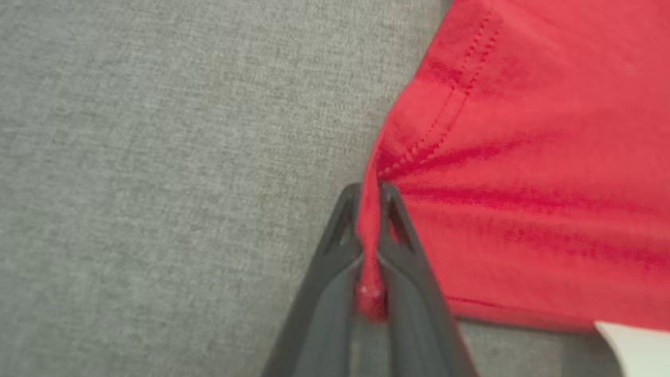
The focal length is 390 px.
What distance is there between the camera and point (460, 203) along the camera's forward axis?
0.346 ft

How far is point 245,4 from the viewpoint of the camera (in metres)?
0.131

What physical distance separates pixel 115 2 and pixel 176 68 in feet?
0.121

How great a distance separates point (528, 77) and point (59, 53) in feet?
0.488

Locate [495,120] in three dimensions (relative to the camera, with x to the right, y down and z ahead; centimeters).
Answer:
(5.0, -2.1, 11.7)

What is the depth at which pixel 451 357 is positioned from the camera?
0.061m

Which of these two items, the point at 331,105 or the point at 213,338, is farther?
the point at 331,105

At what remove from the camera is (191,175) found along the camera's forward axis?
10.3 centimetres

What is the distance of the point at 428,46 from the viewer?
130 millimetres

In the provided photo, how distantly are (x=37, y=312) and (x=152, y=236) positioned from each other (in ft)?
0.093

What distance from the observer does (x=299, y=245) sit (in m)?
0.098

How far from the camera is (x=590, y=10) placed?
14.7cm

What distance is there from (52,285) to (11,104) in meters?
0.055

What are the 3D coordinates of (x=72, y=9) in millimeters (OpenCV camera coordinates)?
(-85, -58, 125)

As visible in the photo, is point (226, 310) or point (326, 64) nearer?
point (226, 310)

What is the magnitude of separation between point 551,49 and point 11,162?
17.0 cm

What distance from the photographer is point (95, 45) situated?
0.118 m

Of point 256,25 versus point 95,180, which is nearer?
point 95,180

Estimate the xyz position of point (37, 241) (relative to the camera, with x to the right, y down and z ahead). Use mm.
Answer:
(-70, 12, 94)

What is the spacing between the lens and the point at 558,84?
127 millimetres
